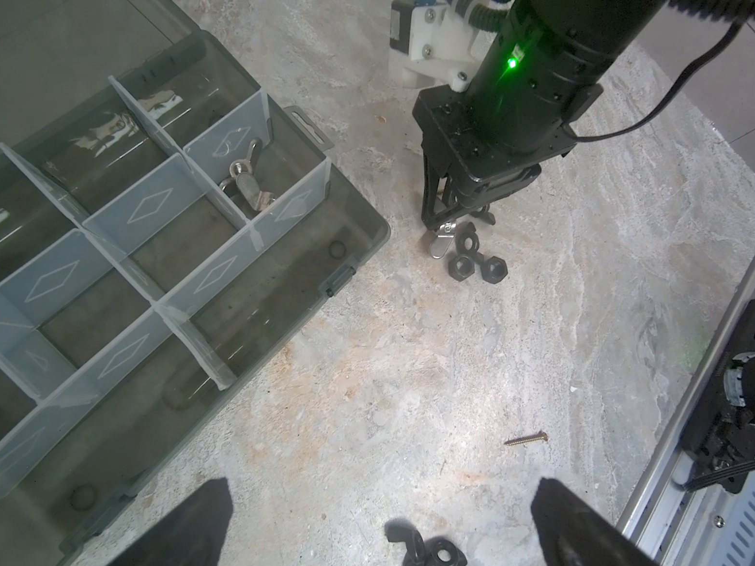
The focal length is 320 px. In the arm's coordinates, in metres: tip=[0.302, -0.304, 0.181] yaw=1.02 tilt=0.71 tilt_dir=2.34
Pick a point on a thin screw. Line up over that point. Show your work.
Thin screw: pixel (538, 436)
Going straight down, the gripper lands at: (333, 426)
Offset right in the picture ~ 0.183 m
Offset up in the picture ~ -0.014 m
Picture right, in the arm's axes = (cos(yaw), sin(yaw)) = (cos(1.02), sin(1.02)) = (0.523, 0.852)
Picture up, in the arm's axes = (-sin(yaw), cos(yaw)) = (-0.852, 0.523)
Move = offset right * picture right + offset up * picture up = 0.183 * (0.523, 0.852) + (-0.014) * (-0.852, 0.523) = (0.108, 0.149) m
Goal = tip + move = (0.302, -0.304) + (0.108, 0.149) = (0.410, -0.155) m
Distance to move = sqrt(0.108**2 + 0.149**2) = 0.184 m
Lined up before moving (within 0.02 m)? 0.184 >= 0.02, so no
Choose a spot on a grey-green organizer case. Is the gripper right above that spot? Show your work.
Grey-green organizer case: pixel (109, 257)
Going straight down, the gripper lands at: (333, 426)
Offset right in the picture ~ -0.139 m
Offset up in the picture ~ 0.101 m
Picture right, in the arm's axes = (cos(yaw), sin(yaw)) = (cos(1.02), sin(1.02)) = (0.523, 0.852)
Picture up, in the arm's axes = (-sin(yaw), cos(yaw)) = (-0.852, 0.523)
Move = offset right * picture right + offset up * picture up = -0.139 * (0.523, 0.852) + 0.101 * (-0.852, 0.523) = (-0.159, -0.066) m
Goal = tip + move = (0.302, -0.304) + (-0.159, -0.066) = (0.143, -0.370) m
Distance to move = sqrt((-0.159)**2 + (-0.066)**2) = 0.172 m
Lined up (within 0.02 m)? 0.172 >= 0.02, so no
